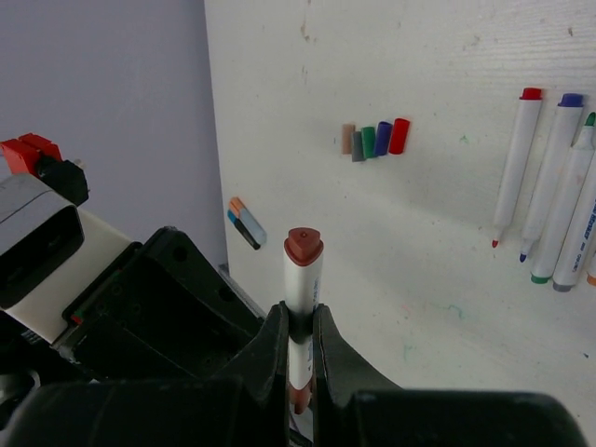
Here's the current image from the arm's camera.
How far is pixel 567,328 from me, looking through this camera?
24.6cm
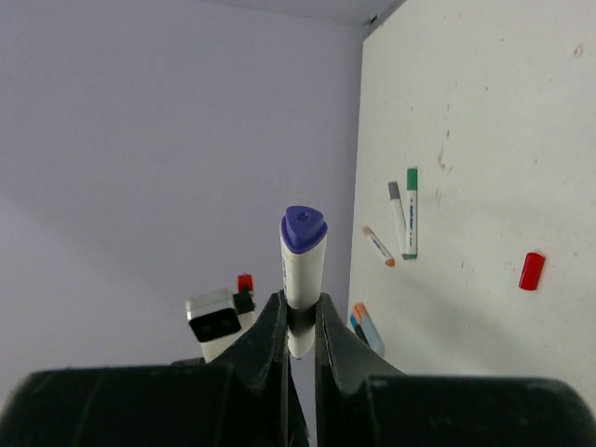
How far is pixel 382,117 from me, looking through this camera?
61.1cm
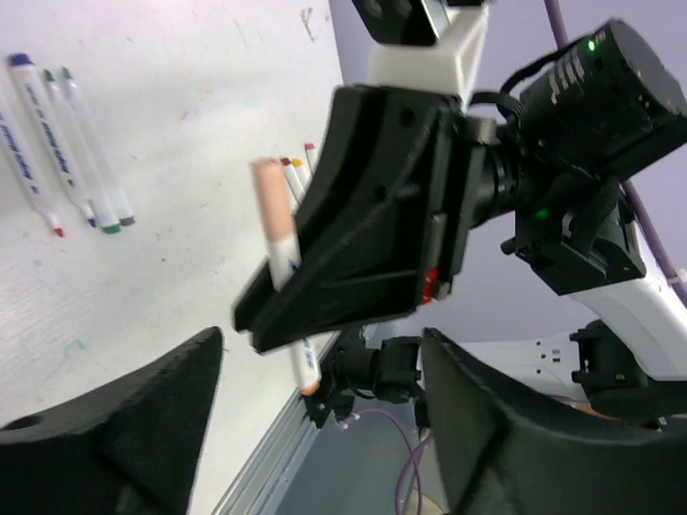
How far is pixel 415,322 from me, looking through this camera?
92.1cm
